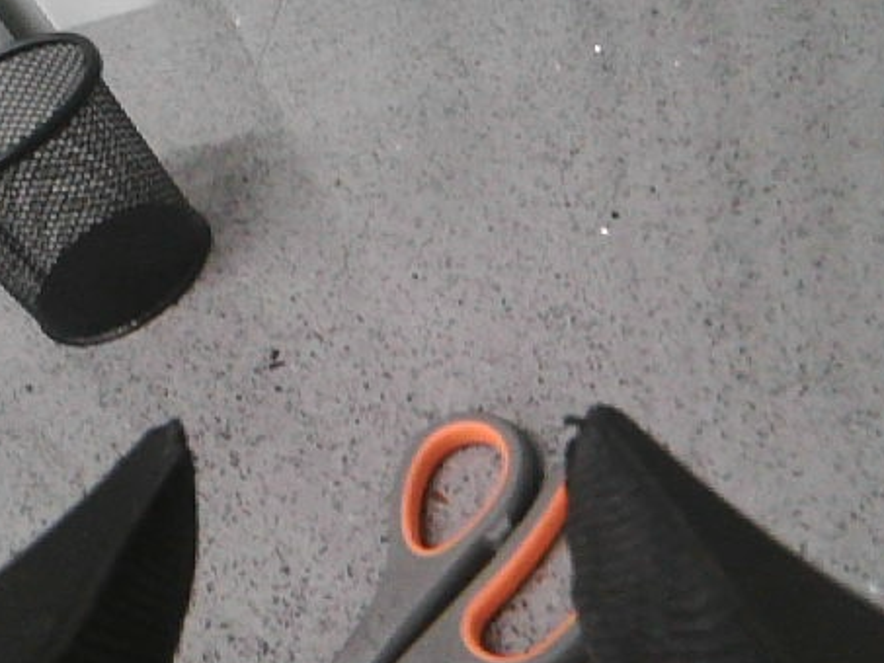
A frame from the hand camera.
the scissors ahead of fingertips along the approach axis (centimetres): 9
